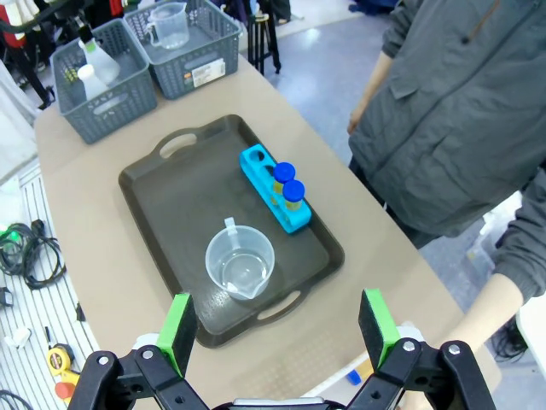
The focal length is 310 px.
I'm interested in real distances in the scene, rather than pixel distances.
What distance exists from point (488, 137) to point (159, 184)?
597 mm

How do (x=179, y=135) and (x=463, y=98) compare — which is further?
(x=179, y=135)

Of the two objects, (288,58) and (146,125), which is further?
(288,58)

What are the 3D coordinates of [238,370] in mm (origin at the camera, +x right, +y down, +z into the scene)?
(-58, 261, 460)

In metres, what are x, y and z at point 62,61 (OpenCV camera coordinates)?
(-0.585, -0.415, 0.646)

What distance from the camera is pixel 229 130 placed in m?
0.648

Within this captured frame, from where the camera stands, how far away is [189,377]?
0.452 metres

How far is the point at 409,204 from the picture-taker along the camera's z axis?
61.9 cm

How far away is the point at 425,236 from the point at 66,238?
0.828 m

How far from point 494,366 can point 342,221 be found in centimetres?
44.4

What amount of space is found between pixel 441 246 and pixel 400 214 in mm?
1009

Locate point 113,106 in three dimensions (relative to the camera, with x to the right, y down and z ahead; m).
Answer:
(-0.349, -0.227, 0.587)

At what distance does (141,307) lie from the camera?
497 mm

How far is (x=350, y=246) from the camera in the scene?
55.2 cm

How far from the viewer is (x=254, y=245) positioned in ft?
1.553

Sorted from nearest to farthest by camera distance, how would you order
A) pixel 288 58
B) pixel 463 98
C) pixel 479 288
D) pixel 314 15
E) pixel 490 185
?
1. pixel 463 98
2. pixel 490 185
3. pixel 479 288
4. pixel 288 58
5. pixel 314 15

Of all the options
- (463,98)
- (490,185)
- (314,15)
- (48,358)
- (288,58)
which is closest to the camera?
(463,98)

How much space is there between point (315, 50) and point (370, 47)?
1.614 feet

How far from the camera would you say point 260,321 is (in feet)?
1.536

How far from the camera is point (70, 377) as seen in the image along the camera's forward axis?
49.3cm

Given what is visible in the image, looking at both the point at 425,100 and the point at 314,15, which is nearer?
the point at 425,100

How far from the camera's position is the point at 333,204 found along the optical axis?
0.586 m

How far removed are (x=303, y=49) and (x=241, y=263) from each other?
2.088 m
